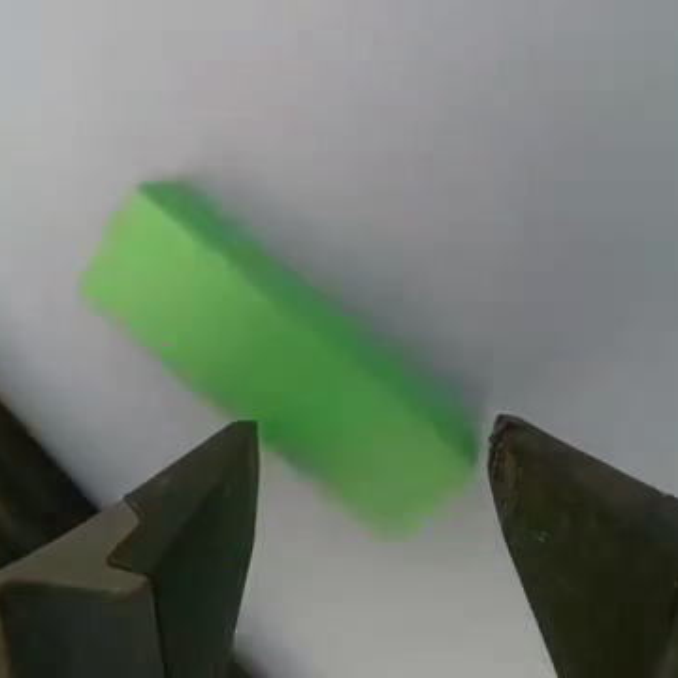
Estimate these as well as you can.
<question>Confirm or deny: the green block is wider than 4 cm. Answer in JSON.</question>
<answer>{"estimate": false}</answer>
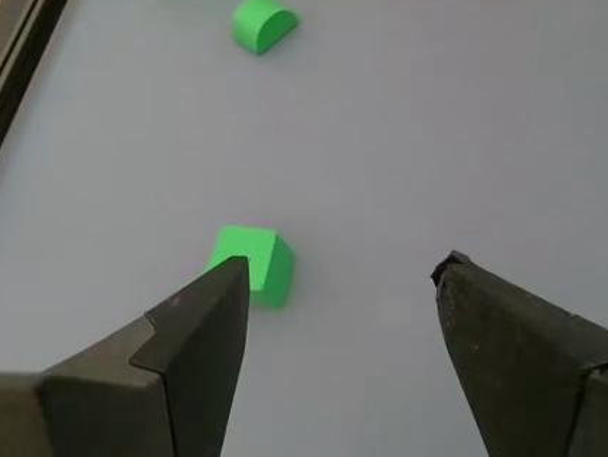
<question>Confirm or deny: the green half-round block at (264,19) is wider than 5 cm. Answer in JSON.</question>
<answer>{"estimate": false}</answer>
